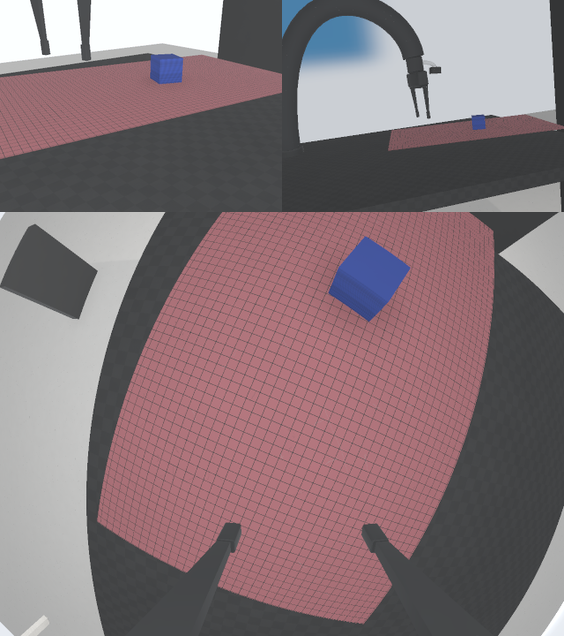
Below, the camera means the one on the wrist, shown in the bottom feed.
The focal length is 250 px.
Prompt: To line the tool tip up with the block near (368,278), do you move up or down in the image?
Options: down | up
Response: up

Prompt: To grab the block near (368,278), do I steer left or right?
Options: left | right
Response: right

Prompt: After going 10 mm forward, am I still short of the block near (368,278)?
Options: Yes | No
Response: Yes

